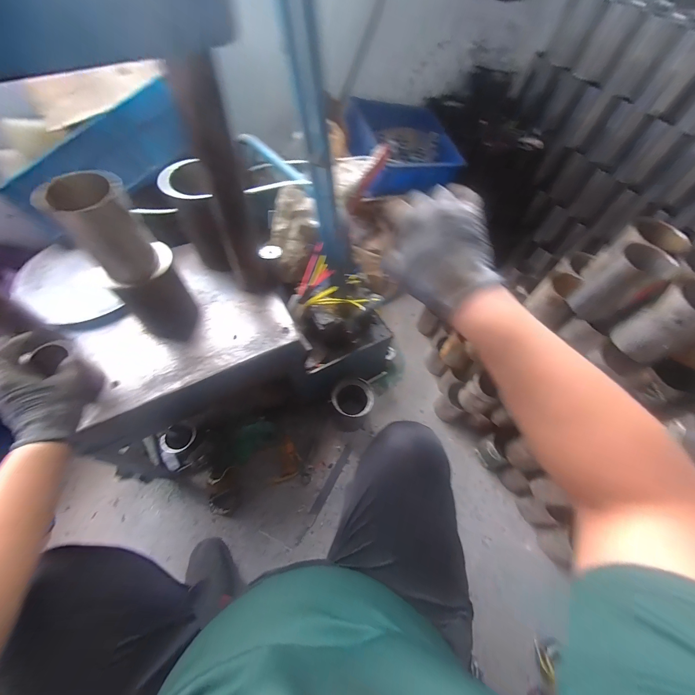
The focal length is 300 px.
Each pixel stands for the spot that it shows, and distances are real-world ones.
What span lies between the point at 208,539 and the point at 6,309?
676mm

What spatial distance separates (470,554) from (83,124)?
1356 millimetres

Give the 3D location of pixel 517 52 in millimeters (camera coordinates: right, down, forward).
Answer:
(654, -1139, 1140)

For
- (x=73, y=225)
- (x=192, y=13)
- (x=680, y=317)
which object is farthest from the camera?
(x=680, y=317)

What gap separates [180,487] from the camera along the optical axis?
2.789ft

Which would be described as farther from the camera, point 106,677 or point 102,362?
point 102,362

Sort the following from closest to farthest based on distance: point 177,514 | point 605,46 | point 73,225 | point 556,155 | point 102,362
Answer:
point 73,225
point 102,362
point 177,514
point 605,46
point 556,155

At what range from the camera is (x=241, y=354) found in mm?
592

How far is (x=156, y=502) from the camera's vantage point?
836 mm

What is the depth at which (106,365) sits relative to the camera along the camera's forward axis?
0.560 meters

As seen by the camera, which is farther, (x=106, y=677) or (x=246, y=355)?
(x=246, y=355)

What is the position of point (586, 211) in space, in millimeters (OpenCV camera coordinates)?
(885, -502, 1094)

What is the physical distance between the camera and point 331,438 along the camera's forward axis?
941mm

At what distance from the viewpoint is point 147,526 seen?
810mm

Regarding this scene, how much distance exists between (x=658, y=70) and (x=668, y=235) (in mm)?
720

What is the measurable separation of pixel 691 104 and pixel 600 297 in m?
0.771

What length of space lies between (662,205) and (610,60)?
47.5 cm

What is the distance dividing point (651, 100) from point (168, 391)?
150.1 centimetres

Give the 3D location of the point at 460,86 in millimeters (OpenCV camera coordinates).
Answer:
(466, -1076, 1221)

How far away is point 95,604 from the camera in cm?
38.4

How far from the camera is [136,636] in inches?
15.11

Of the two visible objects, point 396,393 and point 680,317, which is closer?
point 680,317

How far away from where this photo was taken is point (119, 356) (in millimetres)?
568
